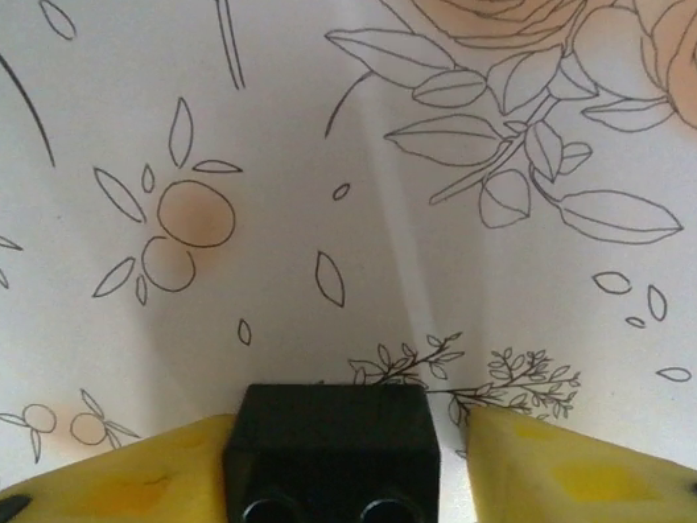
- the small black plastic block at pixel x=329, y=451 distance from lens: 7.6 cm.
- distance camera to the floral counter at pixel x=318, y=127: 8.0 cm.
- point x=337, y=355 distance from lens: 9.1 cm.
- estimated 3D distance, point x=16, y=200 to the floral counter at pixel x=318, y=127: 5.1 cm.
